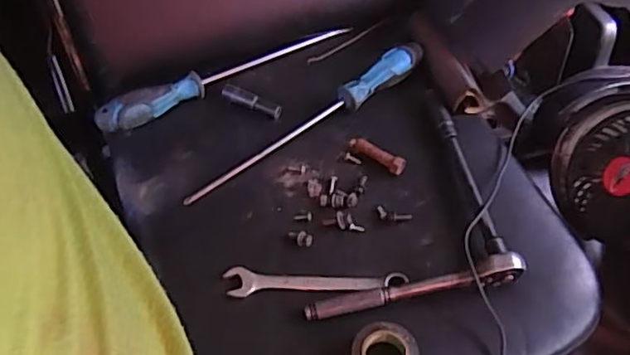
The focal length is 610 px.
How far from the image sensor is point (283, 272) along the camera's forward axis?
1.805 ft

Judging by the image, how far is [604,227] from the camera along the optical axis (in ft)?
2.025

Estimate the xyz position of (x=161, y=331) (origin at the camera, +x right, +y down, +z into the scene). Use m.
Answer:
(-0.057, 0.057, 0.227)

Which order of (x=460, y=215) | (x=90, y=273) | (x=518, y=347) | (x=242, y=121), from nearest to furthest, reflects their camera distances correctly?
1. (x=90, y=273)
2. (x=518, y=347)
3. (x=460, y=215)
4. (x=242, y=121)

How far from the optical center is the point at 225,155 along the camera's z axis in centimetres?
60.7

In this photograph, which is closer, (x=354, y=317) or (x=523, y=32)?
(x=354, y=317)

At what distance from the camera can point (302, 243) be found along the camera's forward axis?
0.565 metres

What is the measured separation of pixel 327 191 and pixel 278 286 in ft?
0.355

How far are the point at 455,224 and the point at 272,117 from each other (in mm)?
216

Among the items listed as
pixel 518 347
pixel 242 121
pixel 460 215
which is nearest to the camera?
pixel 518 347

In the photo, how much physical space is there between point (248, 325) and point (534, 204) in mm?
296

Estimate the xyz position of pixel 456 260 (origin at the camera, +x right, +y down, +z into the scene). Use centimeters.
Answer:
(12.8, 7.6, 55.3)

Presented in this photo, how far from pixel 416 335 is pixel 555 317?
4.97 inches

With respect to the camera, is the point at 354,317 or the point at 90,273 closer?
the point at 90,273

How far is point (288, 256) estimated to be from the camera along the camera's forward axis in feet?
1.834

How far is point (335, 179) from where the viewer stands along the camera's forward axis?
0.603 metres

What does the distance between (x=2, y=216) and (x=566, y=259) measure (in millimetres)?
512

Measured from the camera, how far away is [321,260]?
1.831ft

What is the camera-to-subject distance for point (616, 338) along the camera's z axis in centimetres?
63.1

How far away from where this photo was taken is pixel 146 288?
0.744 ft

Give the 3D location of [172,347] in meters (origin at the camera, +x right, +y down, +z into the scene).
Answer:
(-0.053, 0.063, 0.227)

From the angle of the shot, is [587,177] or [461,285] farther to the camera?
[587,177]

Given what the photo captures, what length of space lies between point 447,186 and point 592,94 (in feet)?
0.653
